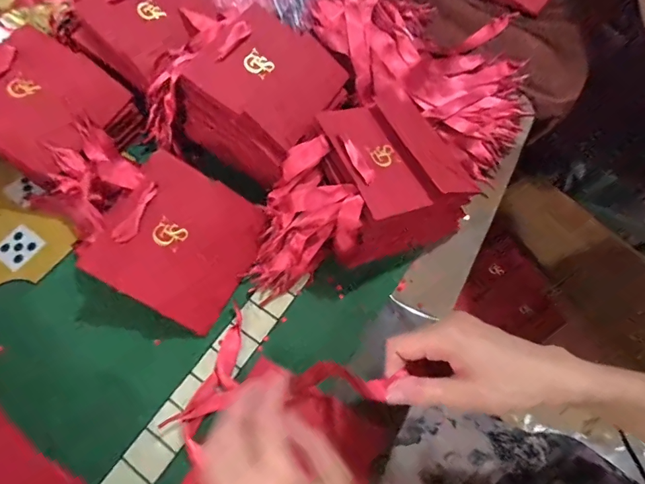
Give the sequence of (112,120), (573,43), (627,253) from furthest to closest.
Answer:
(627,253), (573,43), (112,120)

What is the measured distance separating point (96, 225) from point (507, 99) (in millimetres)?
513

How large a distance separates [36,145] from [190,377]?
1.004 feet

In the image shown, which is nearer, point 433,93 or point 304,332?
point 304,332

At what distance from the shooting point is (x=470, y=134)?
0.498 metres

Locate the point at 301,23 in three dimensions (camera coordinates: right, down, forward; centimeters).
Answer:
(-2.8, -28.2, 51.8)

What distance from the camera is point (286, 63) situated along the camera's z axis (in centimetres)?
46.4

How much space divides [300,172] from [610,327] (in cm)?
76.5

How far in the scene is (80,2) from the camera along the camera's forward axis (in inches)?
18.89

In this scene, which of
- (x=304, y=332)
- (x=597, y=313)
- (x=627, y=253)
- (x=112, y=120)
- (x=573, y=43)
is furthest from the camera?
(x=597, y=313)

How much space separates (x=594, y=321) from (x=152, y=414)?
33.76 inches

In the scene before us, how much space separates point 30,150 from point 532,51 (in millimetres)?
682

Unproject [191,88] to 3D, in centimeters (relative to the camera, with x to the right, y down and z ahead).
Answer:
(-14.1, -16.5, 43.2)

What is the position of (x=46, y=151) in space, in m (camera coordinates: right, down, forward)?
(-0.305, -0.100, 0.444)

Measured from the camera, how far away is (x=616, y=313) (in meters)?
0.793

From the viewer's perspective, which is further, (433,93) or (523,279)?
(523,279)

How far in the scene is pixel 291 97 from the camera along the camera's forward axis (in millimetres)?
467

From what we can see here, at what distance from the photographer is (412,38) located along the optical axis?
508mm

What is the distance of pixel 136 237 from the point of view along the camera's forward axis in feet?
1.301

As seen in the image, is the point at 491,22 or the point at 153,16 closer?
the point at 153,16

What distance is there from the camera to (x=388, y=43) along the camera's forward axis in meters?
0.503

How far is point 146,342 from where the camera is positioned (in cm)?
42.1

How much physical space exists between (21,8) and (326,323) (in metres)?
0.652
